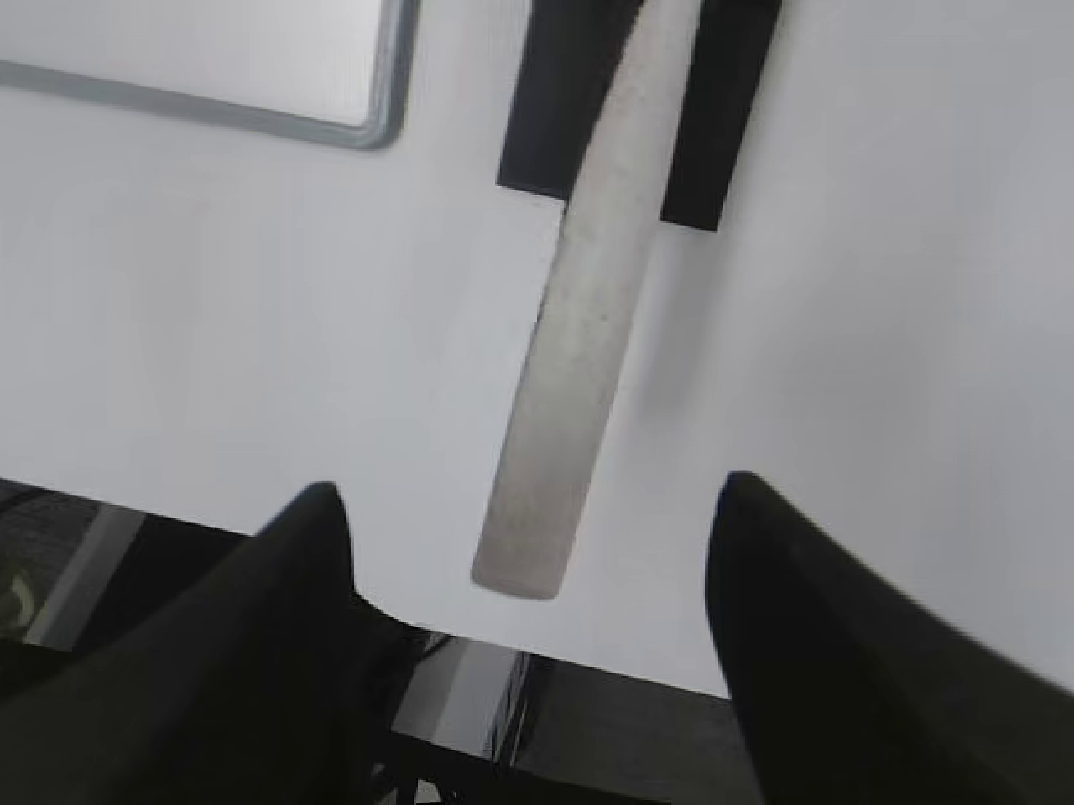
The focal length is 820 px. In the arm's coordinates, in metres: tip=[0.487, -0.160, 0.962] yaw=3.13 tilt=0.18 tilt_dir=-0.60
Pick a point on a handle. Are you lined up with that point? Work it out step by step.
Handle: pixel (588, 319)
Where the gripper would land: (557, 441)
Offset right in the image: about 0.005 m
Offset up in the image: about 0.023 m
Image right, in the arm's axes = (cos(yaw), sin(yaw)) = (cos(3.13), sin(3.13)) = (-1.000, 0.012)
Image up, in the arm's axes = (-sin(yaw), cos(yaw)) = (-0.012, -1.000)
Move = offset right * image right + offset up * image up = 0.005 * (-1.000, 0.012) + 0.023 * (-0.012, -1.000) = (-0.005, -0.023) m
Target = tip + move = (0.487, -0.160) + (-0.005, -0.023) = (0.482, -0.183) m
Length of the move = sqrt((-0.005)^2 + (-0.023)^2) = 0.024 m
Lined up (within 0.02 m)? 0.024 >= 0.02, so no
